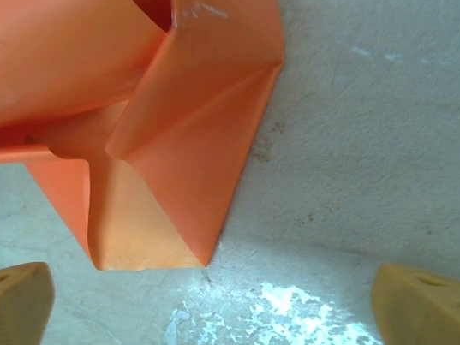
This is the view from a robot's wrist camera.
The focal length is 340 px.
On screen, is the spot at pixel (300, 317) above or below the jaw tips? below
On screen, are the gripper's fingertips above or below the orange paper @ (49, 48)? below
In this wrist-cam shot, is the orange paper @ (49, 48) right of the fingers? nope
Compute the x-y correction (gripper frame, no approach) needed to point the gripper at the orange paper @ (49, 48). left: 3.5 cm and up: 6.1 cm
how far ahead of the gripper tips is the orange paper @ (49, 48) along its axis around 0.6 cm
